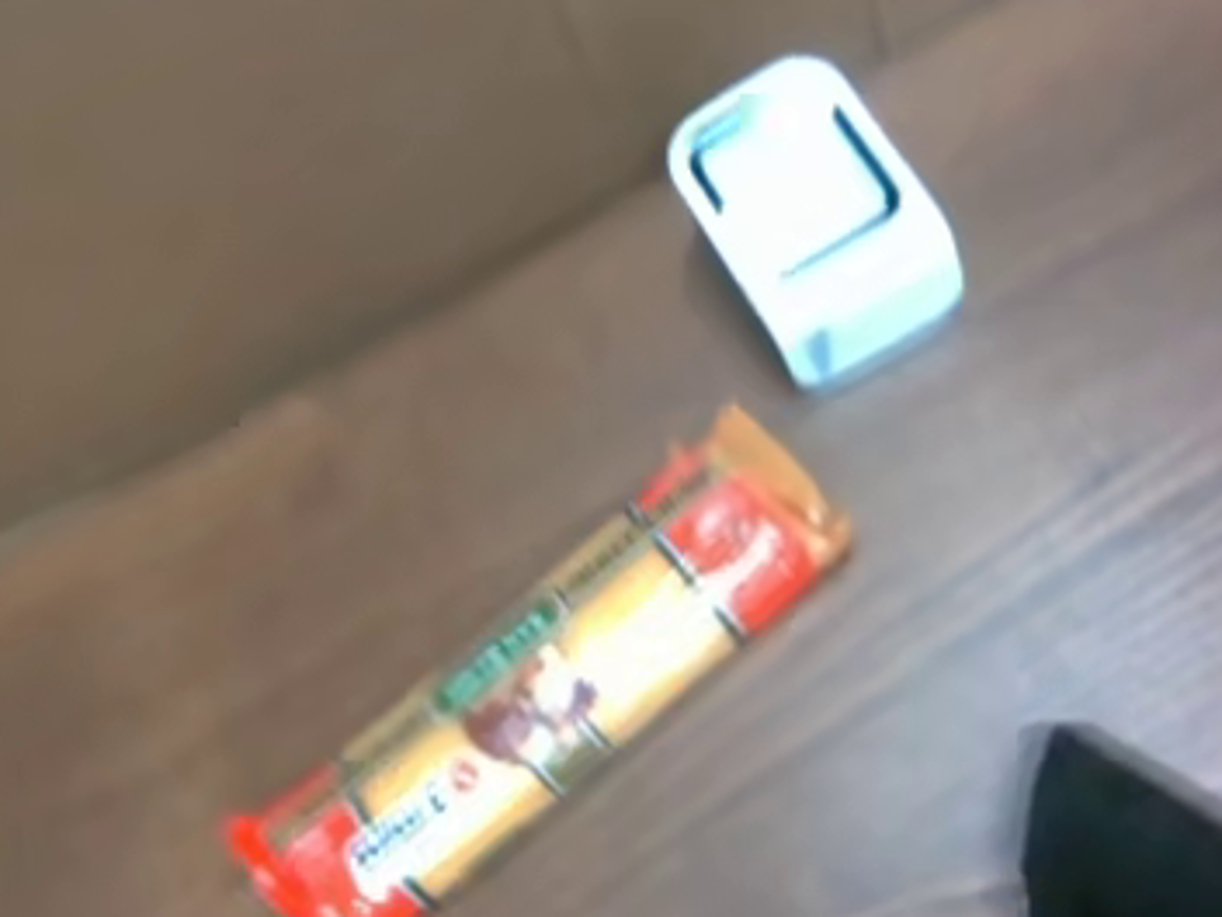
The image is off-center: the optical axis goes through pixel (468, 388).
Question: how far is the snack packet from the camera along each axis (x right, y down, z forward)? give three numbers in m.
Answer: (0.030, 0.142, 0.516)

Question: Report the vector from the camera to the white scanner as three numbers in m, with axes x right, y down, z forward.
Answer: (0.157, -0.079, 0.506)

